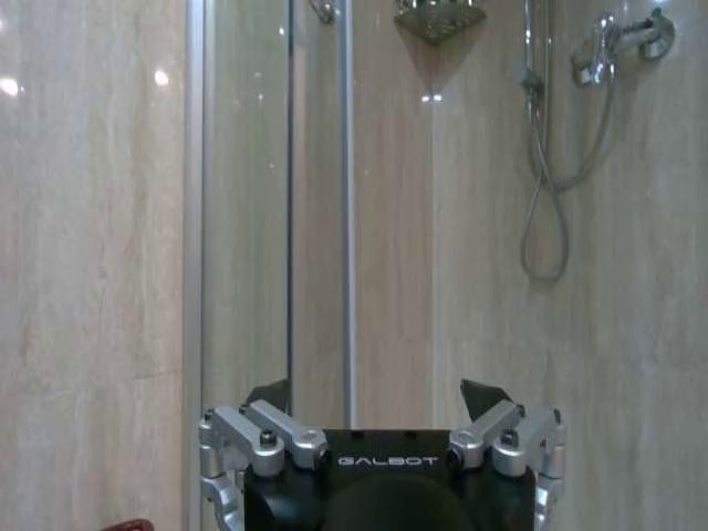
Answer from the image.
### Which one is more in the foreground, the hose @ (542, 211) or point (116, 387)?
point (116, 387)

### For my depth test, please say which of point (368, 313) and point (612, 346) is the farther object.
point (368, 313)

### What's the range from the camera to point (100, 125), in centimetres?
69.6 cm

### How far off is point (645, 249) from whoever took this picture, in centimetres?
87.1 cm

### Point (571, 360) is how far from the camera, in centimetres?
99.0 cm

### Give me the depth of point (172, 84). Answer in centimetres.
78.0 cm

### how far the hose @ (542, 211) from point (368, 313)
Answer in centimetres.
56.9 cm

